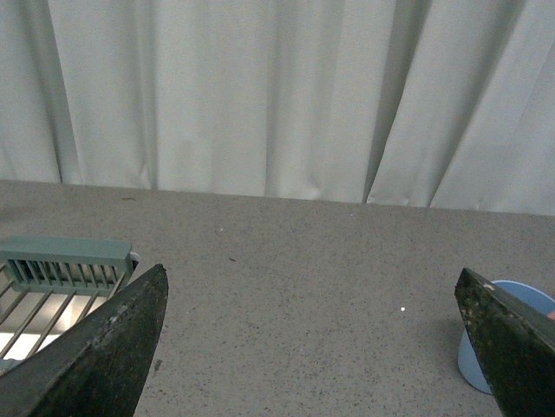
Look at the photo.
distance, fingertips to the blue cup: 357 millimetres
